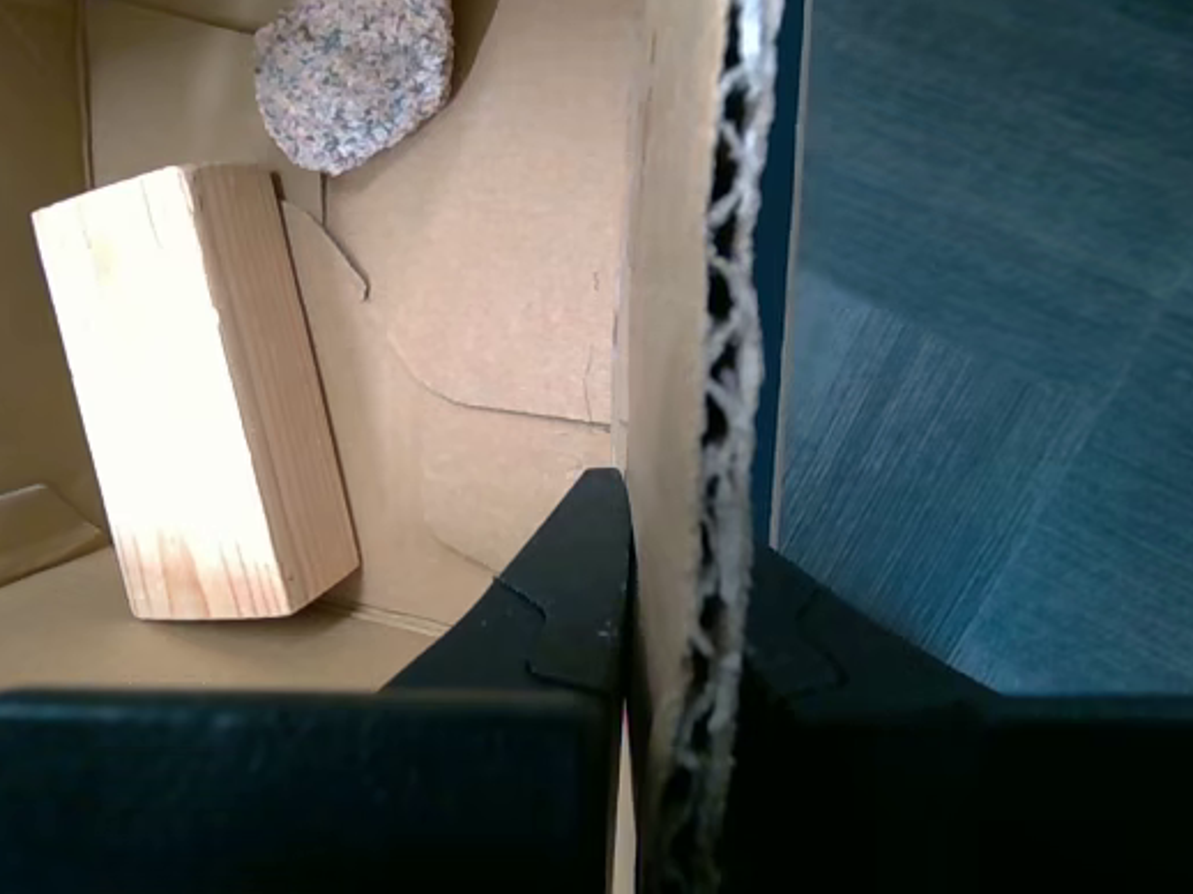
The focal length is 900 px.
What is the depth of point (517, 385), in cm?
24.1
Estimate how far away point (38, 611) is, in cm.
25.3
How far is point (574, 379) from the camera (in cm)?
23.5
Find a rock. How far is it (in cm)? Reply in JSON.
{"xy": [355, 63], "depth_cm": 22.8}
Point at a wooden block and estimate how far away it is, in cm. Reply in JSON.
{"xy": [171, 273], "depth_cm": 23.2}
